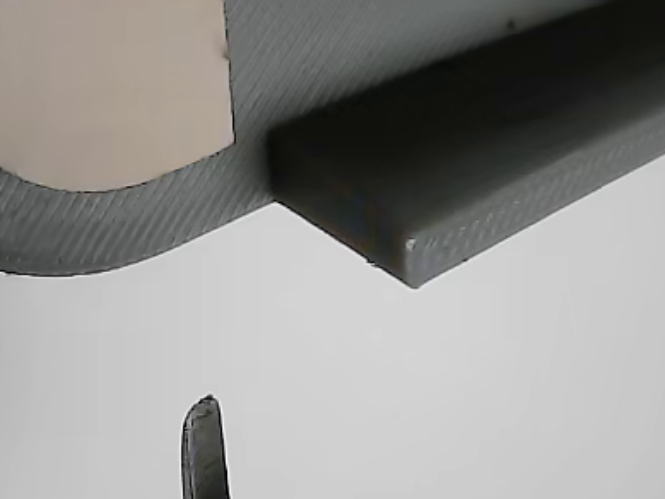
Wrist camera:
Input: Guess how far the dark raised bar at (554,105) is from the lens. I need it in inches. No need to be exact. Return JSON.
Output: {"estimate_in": 5}
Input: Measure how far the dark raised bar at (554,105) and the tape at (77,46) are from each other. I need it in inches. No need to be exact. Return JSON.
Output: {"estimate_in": 2}
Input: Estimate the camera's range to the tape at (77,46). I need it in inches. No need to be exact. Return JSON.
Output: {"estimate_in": 4}
